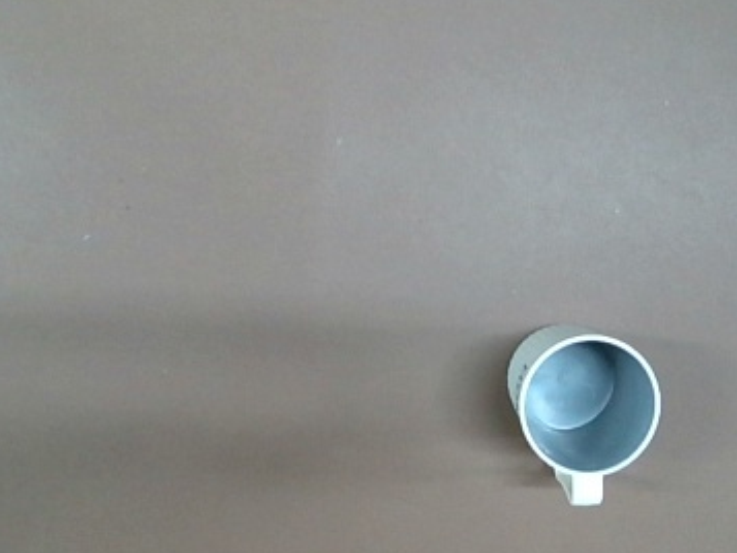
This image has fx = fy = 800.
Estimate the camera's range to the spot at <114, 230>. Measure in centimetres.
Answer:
56.2 centimetres.
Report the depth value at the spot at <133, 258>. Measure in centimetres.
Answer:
56.2 centimetres.
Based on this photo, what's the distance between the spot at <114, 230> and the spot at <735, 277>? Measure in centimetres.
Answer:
42.7 centimetres.
